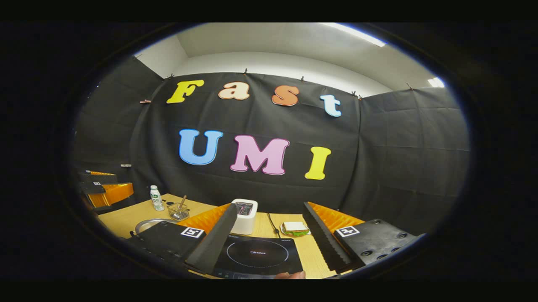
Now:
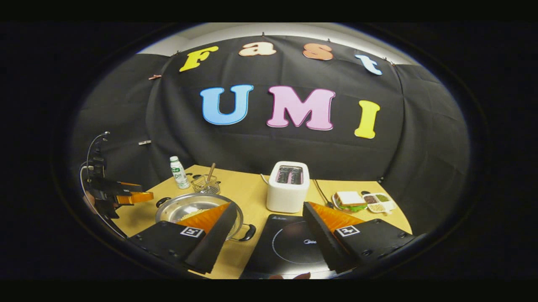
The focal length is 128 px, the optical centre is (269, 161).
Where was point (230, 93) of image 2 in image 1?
[203, 137]
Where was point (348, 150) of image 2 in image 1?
[299, 190]
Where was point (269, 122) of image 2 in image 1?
[232, 167]
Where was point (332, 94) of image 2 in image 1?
[286, 143]
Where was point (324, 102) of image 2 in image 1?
[278, 151]
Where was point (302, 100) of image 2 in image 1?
[261, 149]
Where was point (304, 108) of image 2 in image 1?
[261, 156]
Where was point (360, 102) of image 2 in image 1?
[312, 149]
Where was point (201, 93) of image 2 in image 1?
[180, 132]
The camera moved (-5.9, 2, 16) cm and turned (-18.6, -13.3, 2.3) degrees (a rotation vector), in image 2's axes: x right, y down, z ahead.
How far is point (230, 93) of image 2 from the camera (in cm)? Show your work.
Same point in image 1: (203, 137)
Lens distortion: too large to triangulate
Depth by eye ≈ 64.5 cm
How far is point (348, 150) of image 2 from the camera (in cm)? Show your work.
Same point in image 1: (299, 190)
Lens distortion: too large to triangulate
Depth by eye ≈ 64.8 cm
